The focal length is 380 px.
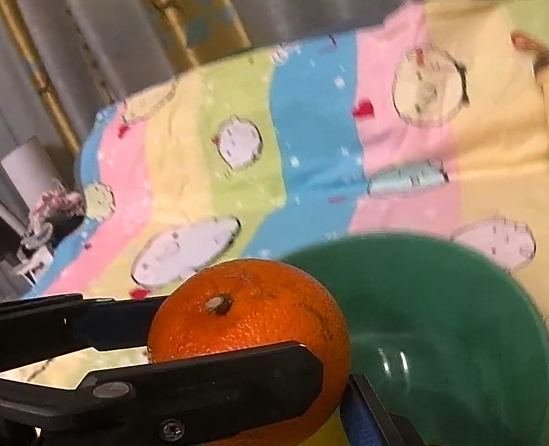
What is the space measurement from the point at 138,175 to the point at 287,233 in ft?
1.119

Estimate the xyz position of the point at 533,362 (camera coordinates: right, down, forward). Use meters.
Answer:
(0.116, 0.056, 0.132)

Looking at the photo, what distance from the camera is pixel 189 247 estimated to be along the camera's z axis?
50.4 centimetres

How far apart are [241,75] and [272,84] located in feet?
0.196

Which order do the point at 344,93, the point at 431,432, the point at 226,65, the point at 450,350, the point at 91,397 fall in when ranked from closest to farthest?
1. the point at 91,397
2. the point at 431,432
3. the point at 450,350
4. the point at 344,93
5. the point at 226,65

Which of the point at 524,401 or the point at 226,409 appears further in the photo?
the point at 524,401

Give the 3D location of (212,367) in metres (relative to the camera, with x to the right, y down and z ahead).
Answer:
(-0.013, 0.029, 0.074)

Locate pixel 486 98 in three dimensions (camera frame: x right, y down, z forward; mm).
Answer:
(242, -151, 374)

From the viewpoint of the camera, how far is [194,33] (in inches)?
35.13

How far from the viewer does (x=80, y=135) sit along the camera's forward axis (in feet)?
3.465

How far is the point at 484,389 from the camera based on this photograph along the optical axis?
0.593ft

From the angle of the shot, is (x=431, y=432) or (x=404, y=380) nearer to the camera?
(x=431, y=432)

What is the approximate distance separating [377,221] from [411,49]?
0.694 ft

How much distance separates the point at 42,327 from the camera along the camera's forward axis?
0.114m

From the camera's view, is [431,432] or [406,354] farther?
[406,354]

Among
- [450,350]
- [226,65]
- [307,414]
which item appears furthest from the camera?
[226,65]

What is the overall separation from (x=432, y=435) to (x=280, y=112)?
43.0 cm

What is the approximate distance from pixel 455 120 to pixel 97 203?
0.637m

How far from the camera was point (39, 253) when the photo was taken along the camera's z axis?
743mm

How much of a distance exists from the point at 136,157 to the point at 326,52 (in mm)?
368

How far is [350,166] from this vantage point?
0.489 meters

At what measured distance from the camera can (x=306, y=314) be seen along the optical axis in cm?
10.1

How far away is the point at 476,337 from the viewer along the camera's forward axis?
19.4 centimetres
